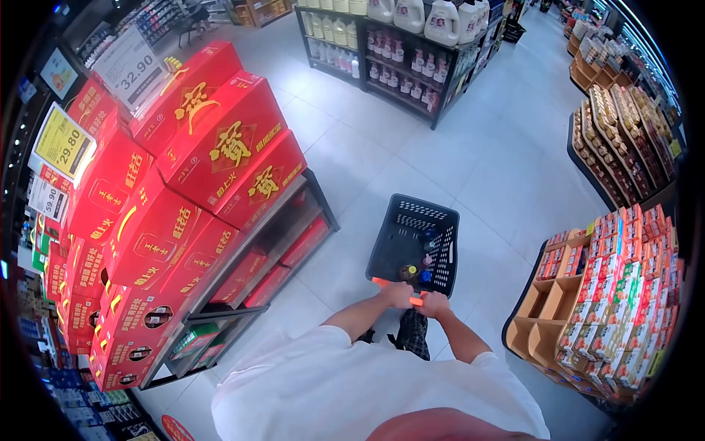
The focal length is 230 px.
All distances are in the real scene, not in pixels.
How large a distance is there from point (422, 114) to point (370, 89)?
0.566m

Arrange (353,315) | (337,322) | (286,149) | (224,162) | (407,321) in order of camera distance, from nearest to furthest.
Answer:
(337,322), (353,315), (224,162), (286,149), (407,321)

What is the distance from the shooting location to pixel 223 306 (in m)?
0.968

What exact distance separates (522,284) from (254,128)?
1.903 metres

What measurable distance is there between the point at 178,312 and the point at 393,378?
0.824m

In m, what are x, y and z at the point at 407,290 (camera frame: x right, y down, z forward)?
(0.184, 0.251, 0.639)

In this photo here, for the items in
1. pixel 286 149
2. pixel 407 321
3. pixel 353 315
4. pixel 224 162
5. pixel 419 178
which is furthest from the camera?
pixel 419 178

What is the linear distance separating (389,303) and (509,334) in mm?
1327

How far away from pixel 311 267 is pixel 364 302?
3.438 feet

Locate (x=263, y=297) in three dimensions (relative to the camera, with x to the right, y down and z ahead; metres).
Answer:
(-0.508, 0.551, 1.255)

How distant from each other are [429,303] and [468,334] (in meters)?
0.183

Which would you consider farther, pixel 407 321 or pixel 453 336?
pixel 407 321

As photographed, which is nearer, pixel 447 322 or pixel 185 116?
pixel 185 116

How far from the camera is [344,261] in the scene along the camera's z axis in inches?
58.14

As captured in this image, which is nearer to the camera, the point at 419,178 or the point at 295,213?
the point at 295,213

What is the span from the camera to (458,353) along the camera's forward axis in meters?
0.414

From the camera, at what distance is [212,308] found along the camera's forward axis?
866 mm

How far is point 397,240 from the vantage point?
4.837 ft

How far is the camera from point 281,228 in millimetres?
940

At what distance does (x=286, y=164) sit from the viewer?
727mm

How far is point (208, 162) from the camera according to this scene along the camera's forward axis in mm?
466

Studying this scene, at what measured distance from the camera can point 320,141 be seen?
6.417 feet

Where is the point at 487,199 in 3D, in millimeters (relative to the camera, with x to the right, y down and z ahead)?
(1181, -70, 1645)
